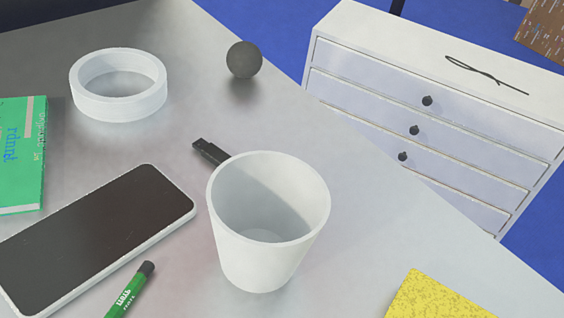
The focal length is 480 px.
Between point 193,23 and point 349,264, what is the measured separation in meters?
0.371

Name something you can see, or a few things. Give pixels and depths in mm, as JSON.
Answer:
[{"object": "plug", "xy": [210, 152], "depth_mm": 427}, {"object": "phone", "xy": [85, 241], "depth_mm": 346}, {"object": "cup", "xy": [265, 214], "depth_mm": 372}]

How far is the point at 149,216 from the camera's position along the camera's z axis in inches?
14.56

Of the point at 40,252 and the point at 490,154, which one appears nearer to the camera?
the point at 40,252

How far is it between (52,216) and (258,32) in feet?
6.703

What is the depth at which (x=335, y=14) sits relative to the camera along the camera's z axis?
4.571 feet

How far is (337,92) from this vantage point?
1.396m

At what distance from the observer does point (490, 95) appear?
1204 mm

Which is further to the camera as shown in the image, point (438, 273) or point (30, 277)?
point (438, 273)

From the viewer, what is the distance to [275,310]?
0.338 m

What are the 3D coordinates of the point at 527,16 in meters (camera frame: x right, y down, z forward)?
(1.268, -0.735, 2.471)

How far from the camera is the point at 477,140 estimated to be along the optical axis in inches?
50.20

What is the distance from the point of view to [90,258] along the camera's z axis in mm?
338

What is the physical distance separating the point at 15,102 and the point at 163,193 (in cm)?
17.5

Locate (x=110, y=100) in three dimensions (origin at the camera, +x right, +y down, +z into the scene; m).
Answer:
(-0.158, -0.054, 0.435)

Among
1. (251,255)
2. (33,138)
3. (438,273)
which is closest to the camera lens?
(251,255)

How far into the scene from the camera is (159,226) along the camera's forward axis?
1.194 ft

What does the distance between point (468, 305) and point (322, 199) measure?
127 millimetres
